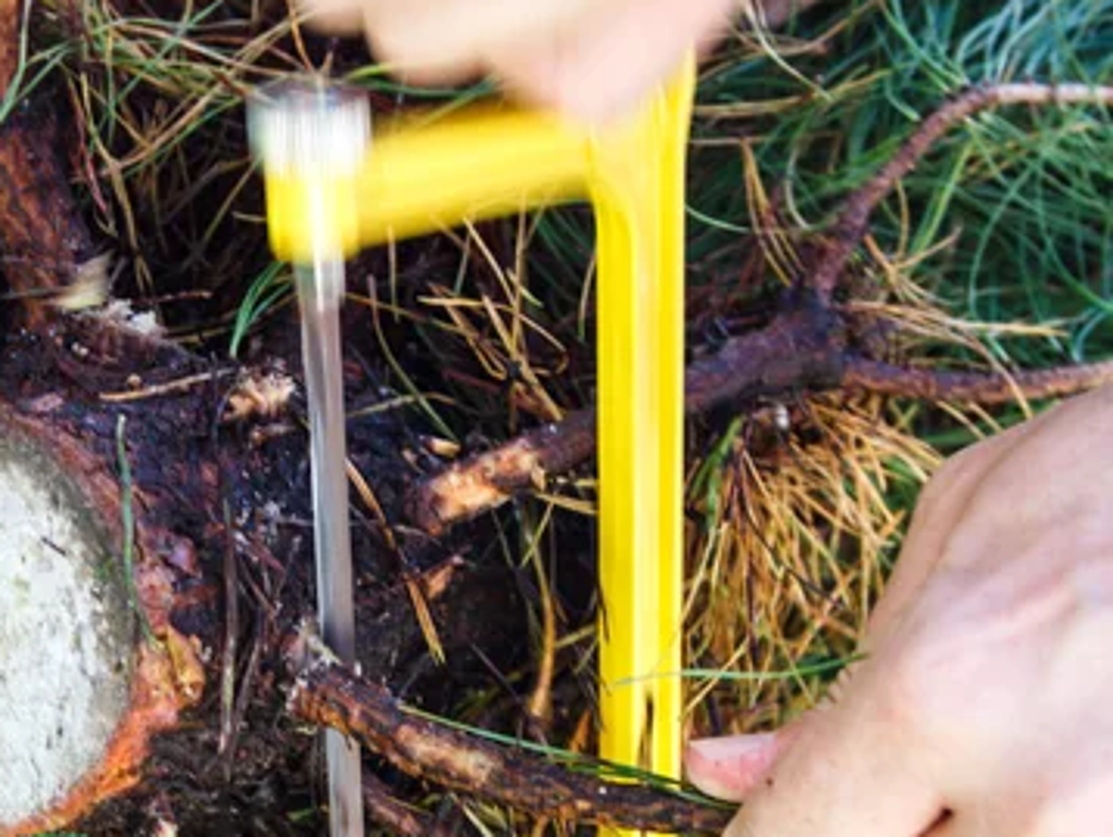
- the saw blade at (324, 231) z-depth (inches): 17
